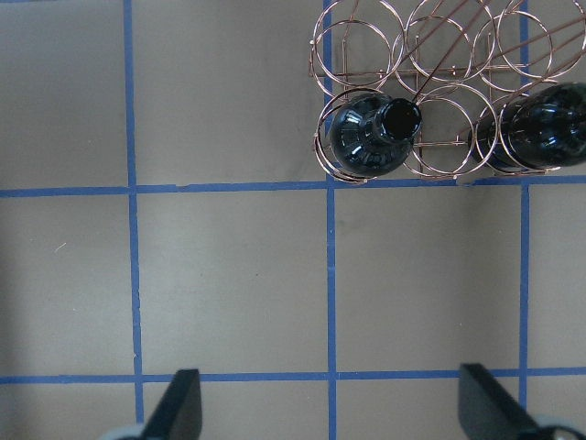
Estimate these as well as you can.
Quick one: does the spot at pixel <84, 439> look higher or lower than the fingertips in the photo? Lower.
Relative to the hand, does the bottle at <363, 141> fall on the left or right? Right.
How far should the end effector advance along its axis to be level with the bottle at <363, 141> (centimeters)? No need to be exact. 18 cm.
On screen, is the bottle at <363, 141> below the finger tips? No.
